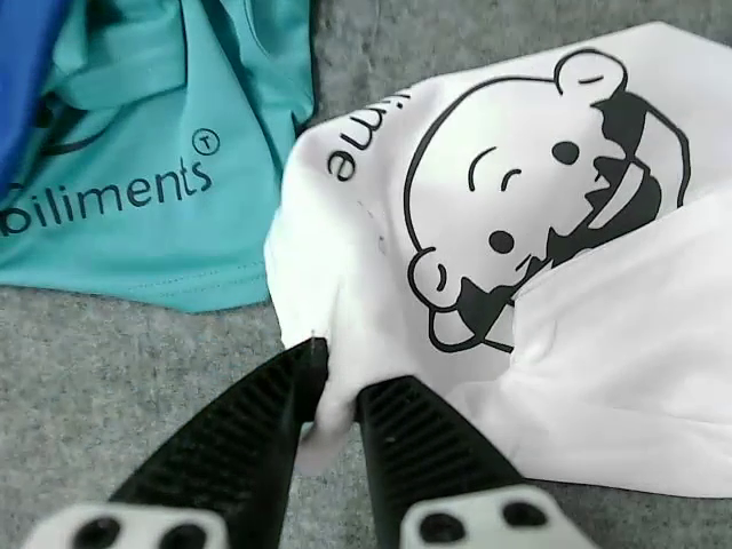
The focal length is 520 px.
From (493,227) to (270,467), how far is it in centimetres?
15.3

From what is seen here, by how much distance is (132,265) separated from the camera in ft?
0.778

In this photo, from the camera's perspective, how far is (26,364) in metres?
0.246

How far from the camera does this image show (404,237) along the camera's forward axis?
0.199 m

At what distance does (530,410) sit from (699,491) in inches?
3.23

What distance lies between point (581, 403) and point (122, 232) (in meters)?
0.216

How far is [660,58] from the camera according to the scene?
0.227 m

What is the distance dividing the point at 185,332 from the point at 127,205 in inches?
2.53

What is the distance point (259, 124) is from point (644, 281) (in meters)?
0.180

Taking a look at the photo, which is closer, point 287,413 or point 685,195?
point 287,413

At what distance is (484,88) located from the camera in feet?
0.694

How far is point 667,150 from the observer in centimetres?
22.3

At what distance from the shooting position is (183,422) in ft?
0.785

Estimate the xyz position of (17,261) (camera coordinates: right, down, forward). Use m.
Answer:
(-0.154, -0.003, 0.241)

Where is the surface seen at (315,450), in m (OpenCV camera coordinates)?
(-0.009, 0.044, 0.125)

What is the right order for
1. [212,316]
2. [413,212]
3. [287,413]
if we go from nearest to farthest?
[287,413], [413,212], [212,316]

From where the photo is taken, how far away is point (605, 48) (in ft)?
0.743

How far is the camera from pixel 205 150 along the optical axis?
0.759 feet

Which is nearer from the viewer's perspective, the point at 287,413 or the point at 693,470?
the point at 287,413

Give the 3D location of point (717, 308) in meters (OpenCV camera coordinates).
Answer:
(0.153, 0.017, 0.218)

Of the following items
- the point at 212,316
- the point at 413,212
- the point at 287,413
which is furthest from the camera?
the point at 212,316

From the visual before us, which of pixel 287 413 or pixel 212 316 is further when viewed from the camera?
pixel 212 316

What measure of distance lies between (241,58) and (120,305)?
0.411 ft
